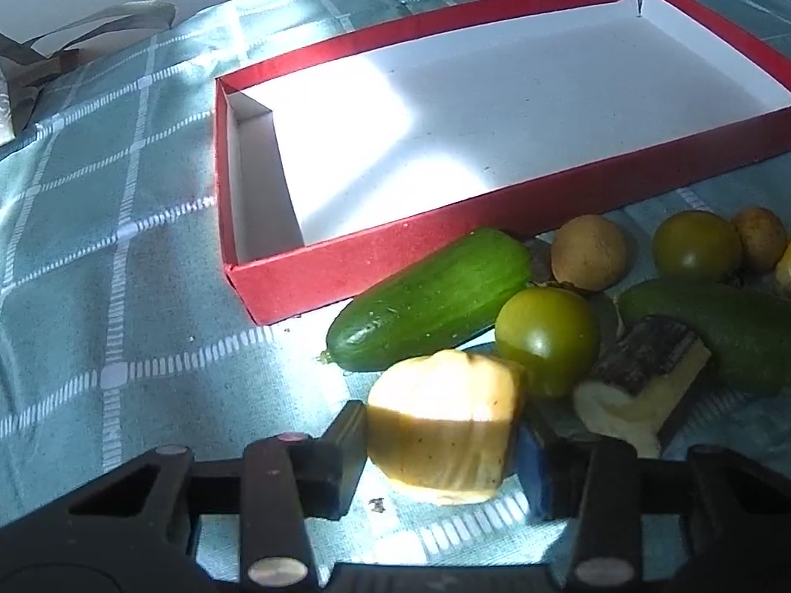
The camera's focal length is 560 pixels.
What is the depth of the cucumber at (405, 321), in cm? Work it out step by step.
Real size: about 7.8 cm
Edge pixels: (331, 362), (531, 252)
Apparent size = sqrt((531 - 331)^2 + (362 - 252)^2) = 228 px
Distance = focal length * real size / apparent size = 560 * 7.8 / 228 = 19.2 cm
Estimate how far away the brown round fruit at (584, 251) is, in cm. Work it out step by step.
Real size: about 3.2 cm
Edge pixels: (551, 241), (630, 265)
Apparent size = sqrt((630 - 551)^2 + (265 - 241)^2) = 83 px
Distance = focal length * real size / apparent size = 560 * 3.2 / 83 = 21.6 cm
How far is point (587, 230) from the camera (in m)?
0.202
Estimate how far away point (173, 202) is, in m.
0.283
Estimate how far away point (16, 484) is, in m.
0.169
